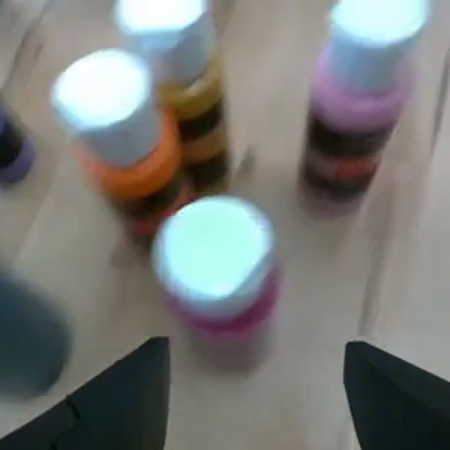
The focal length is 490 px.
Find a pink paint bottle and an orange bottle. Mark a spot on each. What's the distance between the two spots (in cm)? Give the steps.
Pink paint bottle: at (362, 77), depth ≈ 14.5 cm
Orange bottle: at (122, 128), depth ≈ 13.6 cm
Offset in the image plane ≈ 7.2 cm
Depth offset = 14.5 - 13.6 = 0.9 cm
Total distance = sqrt(offset in the image plane^2 + depth offset^2) = sqrt(7.2^2 + 0.9^2) = 7.3 cm
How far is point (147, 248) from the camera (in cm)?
21.2
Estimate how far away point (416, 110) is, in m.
0.239
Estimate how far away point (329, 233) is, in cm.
22.2
